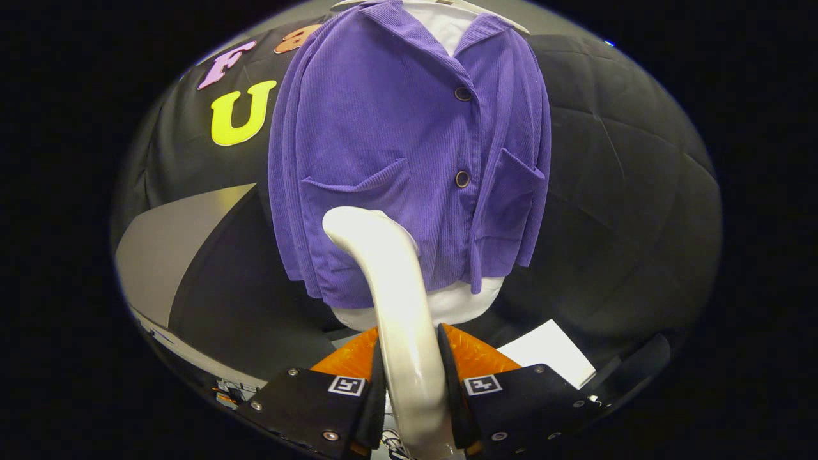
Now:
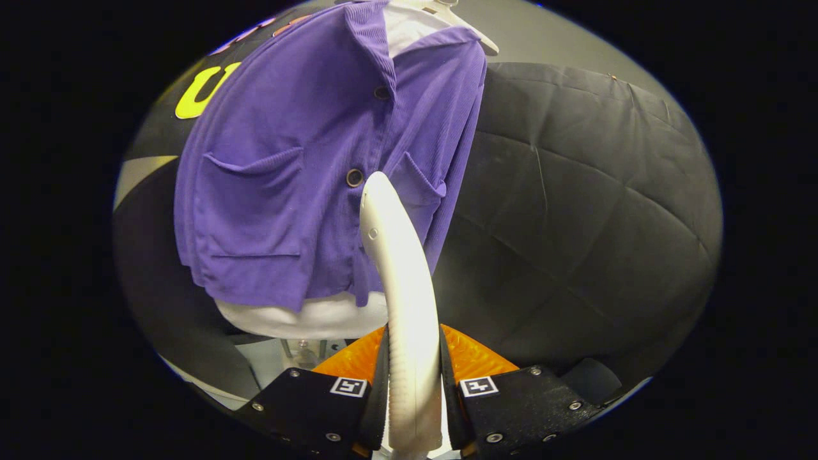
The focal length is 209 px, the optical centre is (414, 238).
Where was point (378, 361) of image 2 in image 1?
on the gripper
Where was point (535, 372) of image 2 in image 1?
on the gripper
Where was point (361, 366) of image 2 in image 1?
on the gripper
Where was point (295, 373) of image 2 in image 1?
on the gripper
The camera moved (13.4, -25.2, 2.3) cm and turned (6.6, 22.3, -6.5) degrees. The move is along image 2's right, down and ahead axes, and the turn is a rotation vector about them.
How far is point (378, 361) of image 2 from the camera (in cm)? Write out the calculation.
Match in image 1: it moves with the camera, so can't triangulate
Estimated depth: about 8.9 cm
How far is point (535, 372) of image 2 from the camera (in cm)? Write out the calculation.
Match in image 1: it moves with the camera, so can't triangulate
Estimated depth: about 6.0 cm
